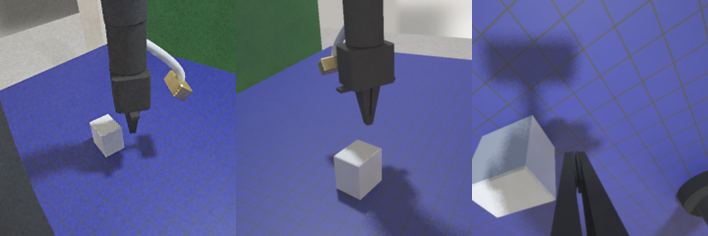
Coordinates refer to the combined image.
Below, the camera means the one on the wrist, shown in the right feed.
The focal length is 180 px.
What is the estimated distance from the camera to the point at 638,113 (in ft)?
0.615

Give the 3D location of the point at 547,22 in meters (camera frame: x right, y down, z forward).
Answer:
(-0.030, -0.066, 0.125)

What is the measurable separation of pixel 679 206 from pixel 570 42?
29.9 centimetres

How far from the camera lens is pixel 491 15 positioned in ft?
0.377

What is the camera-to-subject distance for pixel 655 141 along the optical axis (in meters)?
0.214

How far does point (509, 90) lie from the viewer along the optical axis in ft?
0.483

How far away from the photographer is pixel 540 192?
0.134 meters

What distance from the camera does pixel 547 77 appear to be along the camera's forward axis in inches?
5.81

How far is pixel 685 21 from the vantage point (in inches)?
5.72

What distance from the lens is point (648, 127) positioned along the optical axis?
0.659ft

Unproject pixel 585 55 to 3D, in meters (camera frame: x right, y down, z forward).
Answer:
(-0.005, -0.048, 0.144)

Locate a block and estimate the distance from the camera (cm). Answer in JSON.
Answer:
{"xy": [512, 169], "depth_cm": 11.8}
